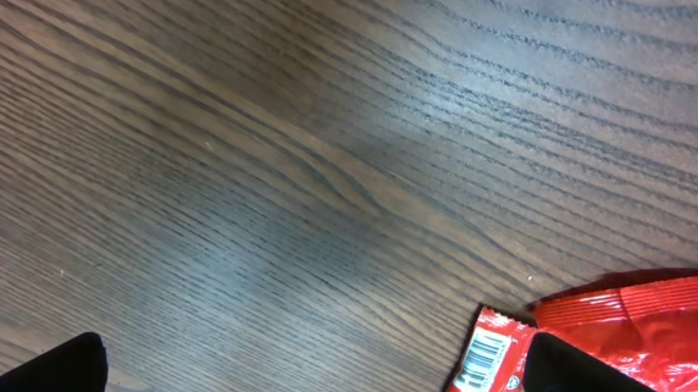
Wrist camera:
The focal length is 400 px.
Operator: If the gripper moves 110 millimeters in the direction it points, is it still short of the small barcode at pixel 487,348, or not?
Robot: No.
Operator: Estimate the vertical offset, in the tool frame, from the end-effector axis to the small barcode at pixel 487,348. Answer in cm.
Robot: Down 6.6 centimeters.
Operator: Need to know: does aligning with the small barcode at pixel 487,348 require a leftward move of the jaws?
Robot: No.
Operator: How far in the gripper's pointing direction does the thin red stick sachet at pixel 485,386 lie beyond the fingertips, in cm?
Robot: About 6.4 centimeters.
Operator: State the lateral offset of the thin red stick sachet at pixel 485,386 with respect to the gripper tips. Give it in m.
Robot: Right 0.086 meters.
